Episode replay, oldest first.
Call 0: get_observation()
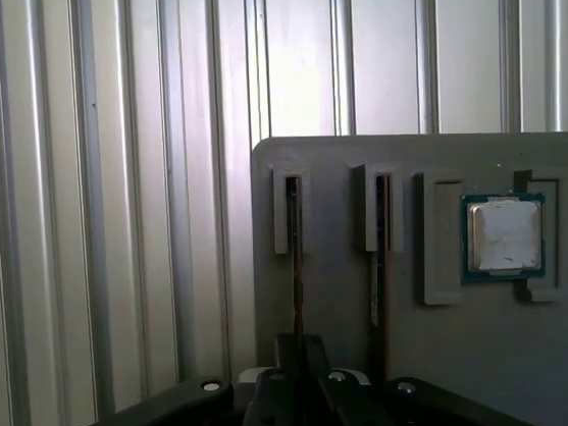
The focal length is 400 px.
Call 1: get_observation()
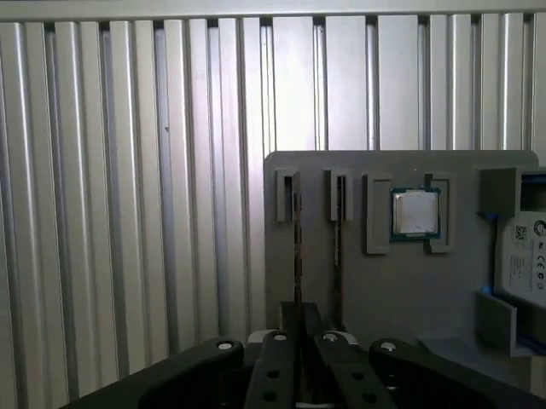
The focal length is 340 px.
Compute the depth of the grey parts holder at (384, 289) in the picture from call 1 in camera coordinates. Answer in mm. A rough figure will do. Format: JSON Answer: {"value_mm": 251}
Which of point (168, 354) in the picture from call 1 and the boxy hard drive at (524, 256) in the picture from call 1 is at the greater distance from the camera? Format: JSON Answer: {"value": "point (168, 354) in the picture from call 1"}
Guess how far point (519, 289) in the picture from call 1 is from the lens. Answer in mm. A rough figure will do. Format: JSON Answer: {"value_mm": 224}
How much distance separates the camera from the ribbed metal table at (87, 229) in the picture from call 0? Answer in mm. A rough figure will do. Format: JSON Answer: {"value_mm": 182}
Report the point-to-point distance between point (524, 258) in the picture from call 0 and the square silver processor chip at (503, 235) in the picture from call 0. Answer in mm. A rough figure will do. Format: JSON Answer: {"value_mm": 14}
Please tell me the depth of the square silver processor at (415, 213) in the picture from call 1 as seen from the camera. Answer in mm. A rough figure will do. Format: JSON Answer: {"value_mm": 237}
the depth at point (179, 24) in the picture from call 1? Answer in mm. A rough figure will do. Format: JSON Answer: {"value_mm": 244}
